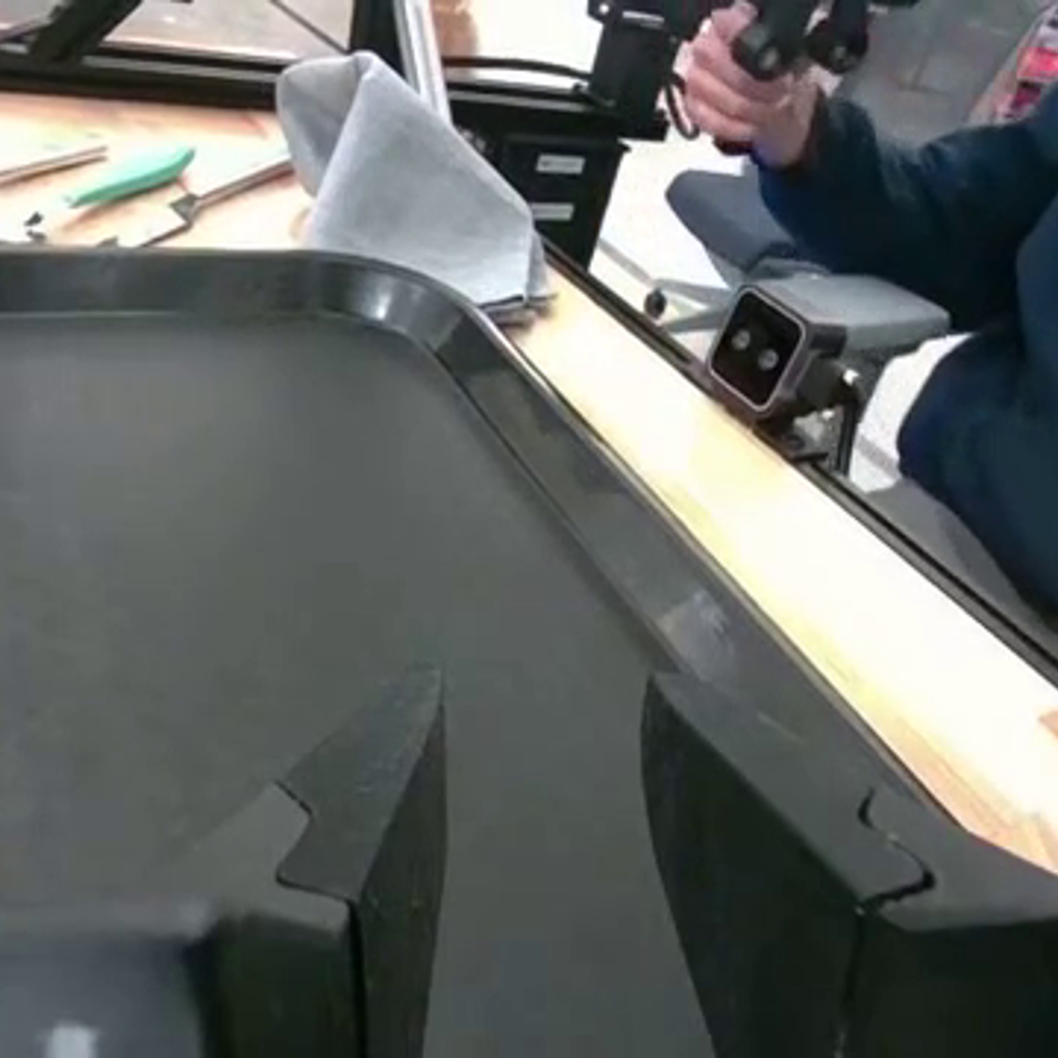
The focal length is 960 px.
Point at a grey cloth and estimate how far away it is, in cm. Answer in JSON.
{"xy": [424, 210], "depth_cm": 46.8}
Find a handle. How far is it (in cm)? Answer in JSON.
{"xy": [136, 174], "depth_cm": 49.6}
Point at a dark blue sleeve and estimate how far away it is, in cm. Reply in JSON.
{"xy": [912, 216], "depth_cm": 55.0}
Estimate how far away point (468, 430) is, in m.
0.382
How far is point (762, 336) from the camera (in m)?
0.428
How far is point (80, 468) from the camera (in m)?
0.315
